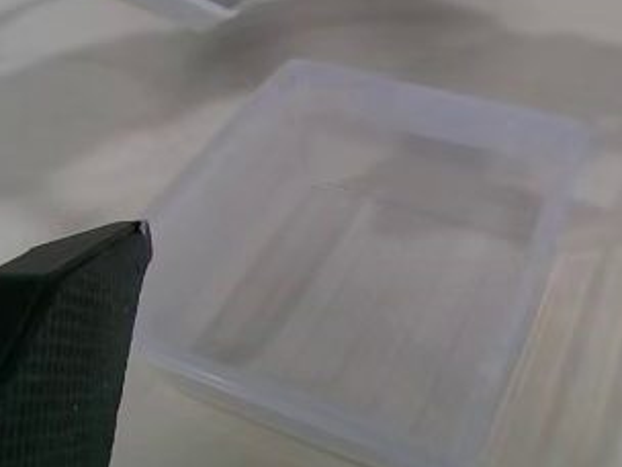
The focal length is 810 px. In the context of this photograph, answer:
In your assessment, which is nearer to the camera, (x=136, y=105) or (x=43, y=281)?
(x=43, y=281)

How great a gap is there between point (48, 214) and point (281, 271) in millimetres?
89

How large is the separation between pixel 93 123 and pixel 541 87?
18.2 centimetres

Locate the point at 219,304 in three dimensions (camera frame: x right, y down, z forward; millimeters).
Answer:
(-29, 22, 258)

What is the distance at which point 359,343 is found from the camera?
24.4cm

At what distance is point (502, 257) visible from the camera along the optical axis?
0.26 metres

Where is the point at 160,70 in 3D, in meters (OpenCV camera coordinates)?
(-0.065, -0.071, 0.348)

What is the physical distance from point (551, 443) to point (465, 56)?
18.1cm

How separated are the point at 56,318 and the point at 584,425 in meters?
0.18

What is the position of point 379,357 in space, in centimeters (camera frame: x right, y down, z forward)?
(2.0, 3.6, 24.0)

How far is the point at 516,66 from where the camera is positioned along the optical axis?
0.33 metres

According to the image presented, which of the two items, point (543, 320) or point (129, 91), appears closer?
point (543, 320)

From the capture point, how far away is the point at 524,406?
0.22 meters

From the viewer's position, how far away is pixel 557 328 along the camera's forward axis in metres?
0.24

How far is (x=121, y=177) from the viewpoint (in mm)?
302

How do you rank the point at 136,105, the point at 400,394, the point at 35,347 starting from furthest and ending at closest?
the point at 136,105 → the point at 400,394 → the point at 35,347

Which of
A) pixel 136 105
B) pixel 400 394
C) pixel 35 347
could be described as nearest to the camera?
pixel 35 347

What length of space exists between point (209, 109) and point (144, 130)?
2.7cm

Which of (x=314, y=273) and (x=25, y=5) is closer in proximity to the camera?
(x=314, y=273)

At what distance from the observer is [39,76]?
0.35 metres

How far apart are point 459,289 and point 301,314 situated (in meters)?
0.05

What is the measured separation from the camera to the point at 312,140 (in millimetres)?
306

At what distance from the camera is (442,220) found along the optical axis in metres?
0.28
